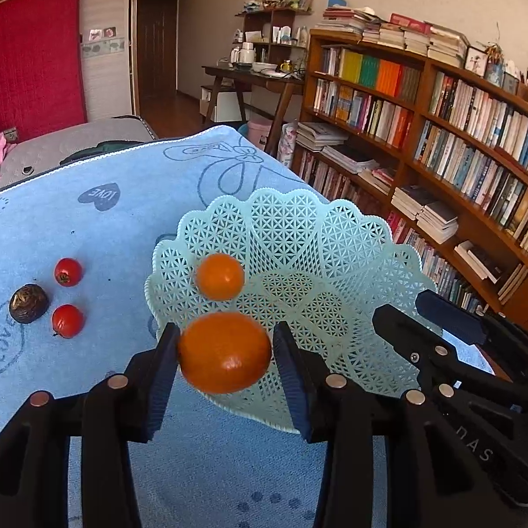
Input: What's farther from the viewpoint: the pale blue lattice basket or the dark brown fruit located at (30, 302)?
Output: pale blue lattice basket
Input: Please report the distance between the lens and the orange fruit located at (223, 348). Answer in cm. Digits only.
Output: 9.5
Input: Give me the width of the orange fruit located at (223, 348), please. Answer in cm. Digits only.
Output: 3.6
